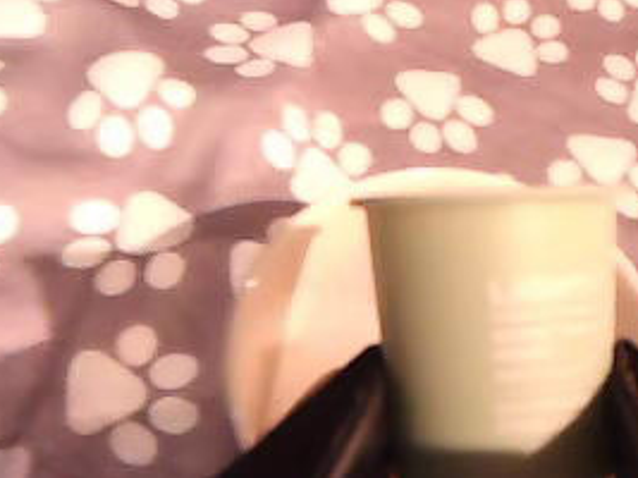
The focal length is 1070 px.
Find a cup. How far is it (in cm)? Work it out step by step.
Pixel: (495, 278)
Endpoints: (388, 367), (610, 353)
Size in the image = √((610 - 388)² + (367 - 353)²) = 222 px
True size ≈ 2.4 cm
Depth = focal length × true size / size in the image = 1070 × 2.4 / 222 = 11.6 cm
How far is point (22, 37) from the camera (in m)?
0.302
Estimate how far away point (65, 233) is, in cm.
27.3
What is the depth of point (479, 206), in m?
0.108
